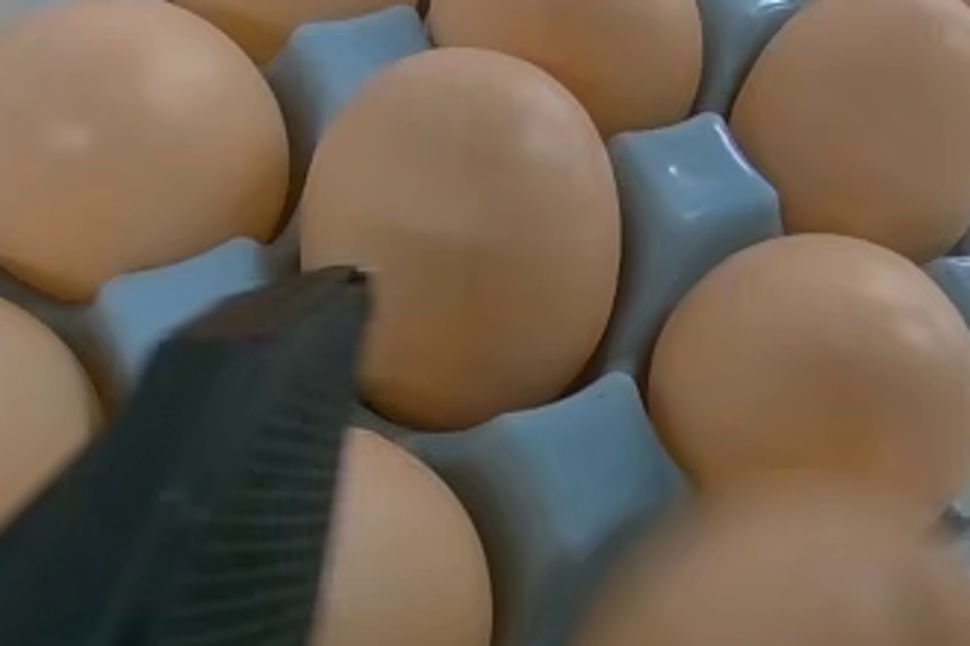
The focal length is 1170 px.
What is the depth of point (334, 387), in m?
0.10
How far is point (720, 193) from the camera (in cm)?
14.7
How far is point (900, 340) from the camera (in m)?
0.12
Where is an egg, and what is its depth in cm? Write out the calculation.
Pixel: (116, 143)
Edges: (64, 1), (153, 266)
Apparent span = sqrt((153 - 64)^2 + (266 - 1)^2) = 280 px
True span: about 3.2 cm
Depth = focal length * true span / apparent span = 1170 * 3.2 / 280 = 13.4 cm
